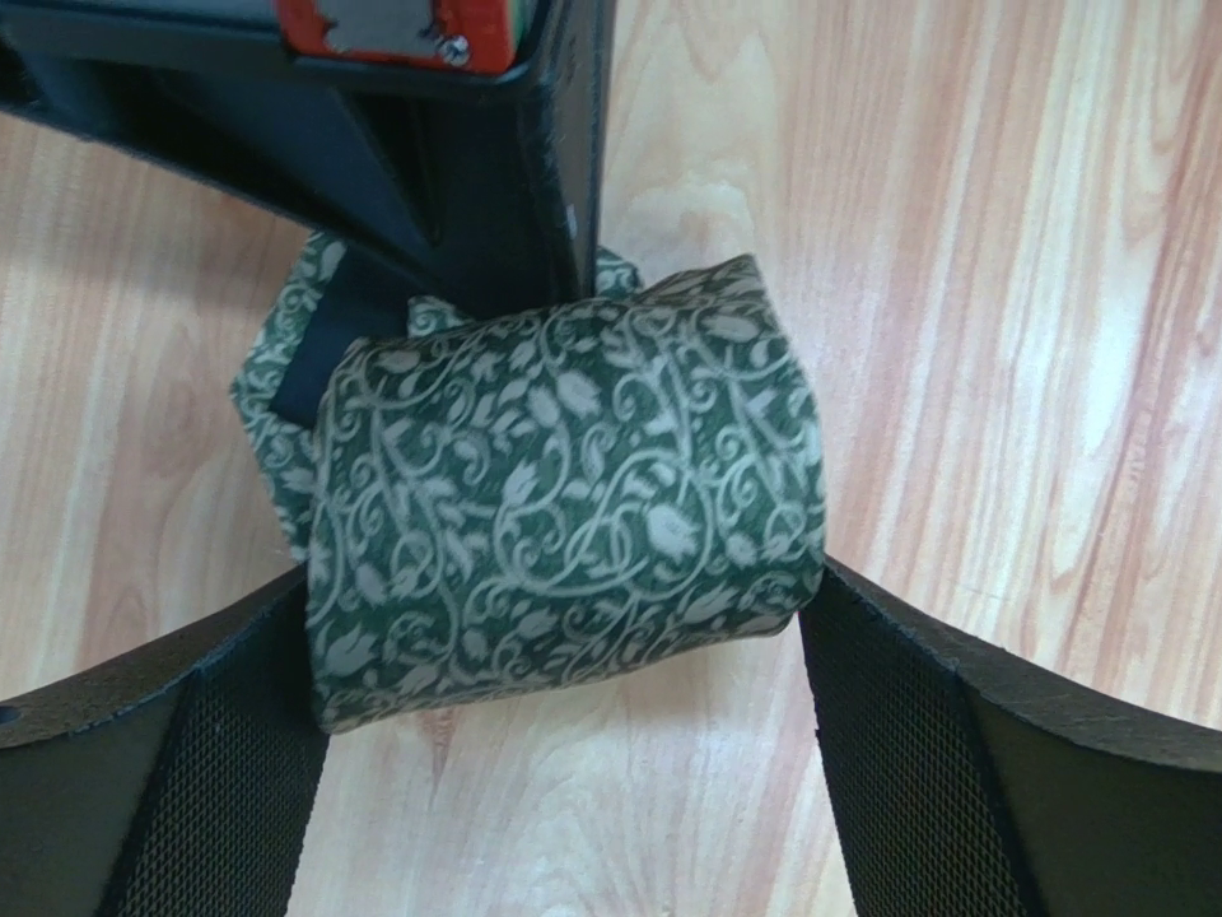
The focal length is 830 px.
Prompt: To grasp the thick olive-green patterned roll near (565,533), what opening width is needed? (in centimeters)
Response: 6.7 centimeters

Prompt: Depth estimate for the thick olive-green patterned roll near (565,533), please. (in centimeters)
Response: 10.4 centimeters

